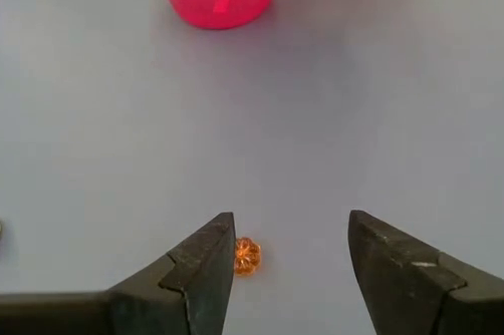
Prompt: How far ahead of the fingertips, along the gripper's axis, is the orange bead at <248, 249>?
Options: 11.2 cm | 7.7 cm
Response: 7.7 cm

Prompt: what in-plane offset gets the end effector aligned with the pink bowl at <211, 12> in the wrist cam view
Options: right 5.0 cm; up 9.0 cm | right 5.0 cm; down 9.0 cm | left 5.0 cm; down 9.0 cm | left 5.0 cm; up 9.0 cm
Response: left 5.0 cm; up 9.0 cm

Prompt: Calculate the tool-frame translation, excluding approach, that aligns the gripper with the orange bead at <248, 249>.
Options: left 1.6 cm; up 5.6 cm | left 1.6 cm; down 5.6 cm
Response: left 1.6 cm; down 5.6 cm

